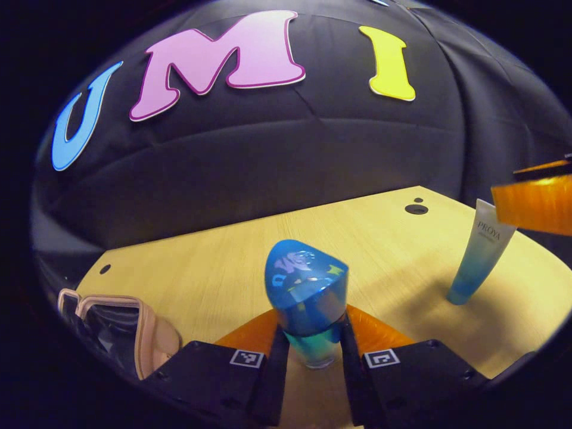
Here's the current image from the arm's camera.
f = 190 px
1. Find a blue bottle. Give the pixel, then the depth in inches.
<308, 292>, 3.0 inches
